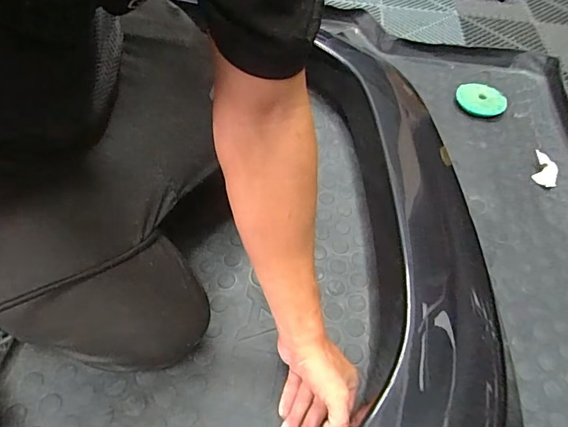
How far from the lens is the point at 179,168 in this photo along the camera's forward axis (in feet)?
1.64

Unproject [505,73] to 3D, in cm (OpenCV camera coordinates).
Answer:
(48.9, -30.8, 92.8)

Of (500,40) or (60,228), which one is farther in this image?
(500,40)

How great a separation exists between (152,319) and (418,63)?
2.598 feet

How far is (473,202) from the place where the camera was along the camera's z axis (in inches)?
28.07

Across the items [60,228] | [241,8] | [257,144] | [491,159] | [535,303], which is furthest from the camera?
[491,159]

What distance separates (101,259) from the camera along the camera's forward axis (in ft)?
1.32

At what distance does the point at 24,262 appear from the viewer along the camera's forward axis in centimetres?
36.9

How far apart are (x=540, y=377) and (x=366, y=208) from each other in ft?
1.04

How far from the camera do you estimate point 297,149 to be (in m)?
0.36

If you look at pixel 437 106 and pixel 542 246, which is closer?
pixel 542 246

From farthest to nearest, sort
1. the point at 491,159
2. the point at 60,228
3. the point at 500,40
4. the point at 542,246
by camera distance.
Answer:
the point at 500,40 → the point at 491,159 → the point at 542,246 → the point at 60,228

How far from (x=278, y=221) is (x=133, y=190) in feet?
0.59

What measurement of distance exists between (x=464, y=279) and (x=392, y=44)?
643 millimetres

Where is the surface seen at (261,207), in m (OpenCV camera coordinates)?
(-0.020, -0.005, 0.365)

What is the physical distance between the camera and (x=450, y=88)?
0.89 meters

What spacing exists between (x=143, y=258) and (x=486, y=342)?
38.3 centimetres

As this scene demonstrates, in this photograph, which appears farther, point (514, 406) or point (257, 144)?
point (514, 406)

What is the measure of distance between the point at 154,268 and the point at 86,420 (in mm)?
195

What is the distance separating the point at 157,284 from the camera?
428 millimetres

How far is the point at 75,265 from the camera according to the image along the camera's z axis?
0.39m

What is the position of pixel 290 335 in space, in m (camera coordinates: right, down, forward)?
(0.007, 0.128, 0.441)

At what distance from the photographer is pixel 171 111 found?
51.1cm
